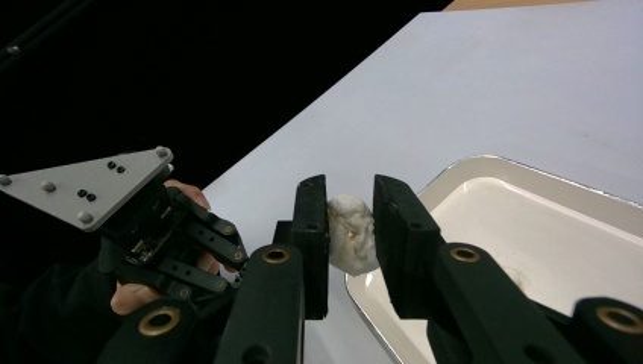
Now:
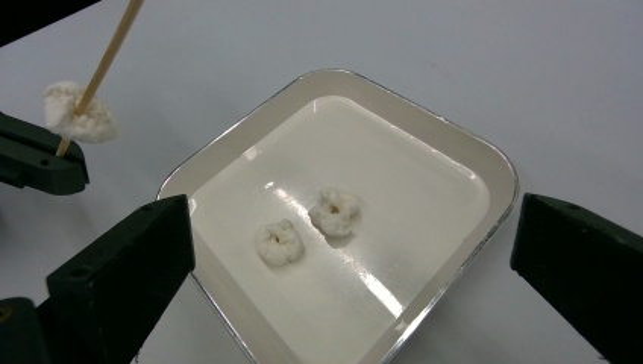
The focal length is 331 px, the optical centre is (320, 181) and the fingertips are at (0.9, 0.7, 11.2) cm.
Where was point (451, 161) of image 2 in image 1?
[620, 232]
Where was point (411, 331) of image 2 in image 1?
out of view
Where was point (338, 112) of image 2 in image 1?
[488, 191]
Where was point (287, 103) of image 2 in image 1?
[440, 189]
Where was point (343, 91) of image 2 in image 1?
[490, 173]
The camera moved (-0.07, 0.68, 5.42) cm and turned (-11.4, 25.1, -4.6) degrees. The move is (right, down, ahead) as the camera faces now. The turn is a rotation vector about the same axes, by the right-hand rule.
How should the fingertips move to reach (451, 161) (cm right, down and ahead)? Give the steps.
Match in image 1: (620, 232)
Lens distortion: small, but there's too little parallax to triangulate reliably
Estimated depth ≈ 18.4 cm
Right of the camera = (x − centre x) × depth / focal length = (451 − 320) × 18.4 / 331 = 7.3 cm
Down from the camera = (y − centre y) × depth / focal length = (161 − 181) × 18.4 / 331 = -1.1 cm
From the fingertips = (right, down, depth) − fingertips = (7.3, -1.1, 18.4) − (0.9, 0.7, 11.2) = (6.4, -1.8, 7.2) cm
Between the fingers? no
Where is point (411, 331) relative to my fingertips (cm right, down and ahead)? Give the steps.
Match in image 1: out of view, so can't triangulate
Estimated depth ≈ 12.3 cm
Right of the camera = (x − centre x) × depth / focal length = (411 − 320) × 12.3 / 331 = 3.4 cm
Down from the camera = (y − centre y) × depth / focal length = (331 − 181) × 12.3 / 331 = 5.6 cm
From the fingertips = (right, down, depth) − fingertips = (3.4, 5.6, 12.3) − (0.9, 0.7, 11.2) = (2.5, 4.9, 1.1) cm
Between the fingers? no
